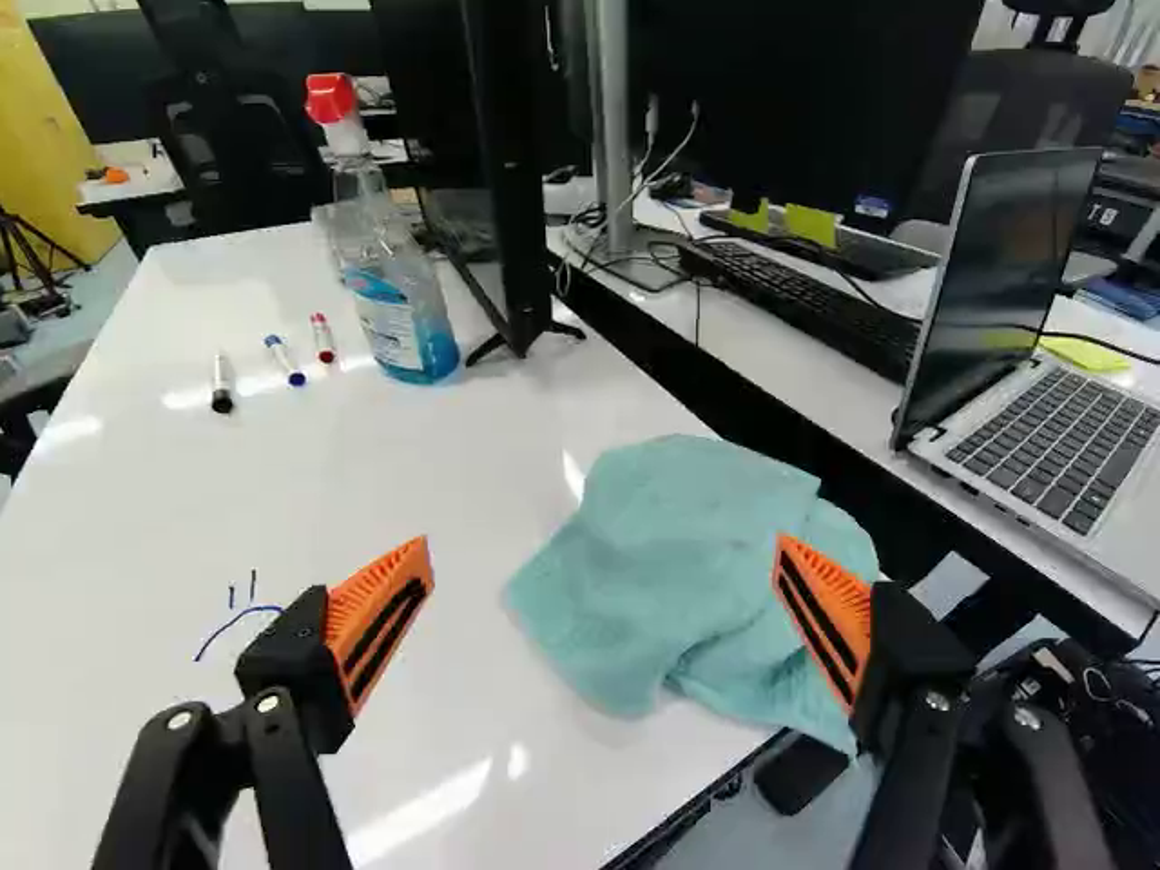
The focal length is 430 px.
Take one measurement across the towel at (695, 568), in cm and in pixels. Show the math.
Physical span ≈ 18.0 cm
Edge pixels: (676, 691), (716, 440)
Apparent span = sqrt((716 - 676)^2 + (691 - 440)^2) = 254 px
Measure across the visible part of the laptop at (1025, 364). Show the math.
Physical span ≈ 27.3 cm
Edge pixels: (1025, 153), (1025, 524)
Apparent span = 524 - 153 = 371 px
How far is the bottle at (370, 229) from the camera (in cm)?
41.8
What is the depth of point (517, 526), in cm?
33.9
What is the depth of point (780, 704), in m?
0.23
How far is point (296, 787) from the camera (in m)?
0.09
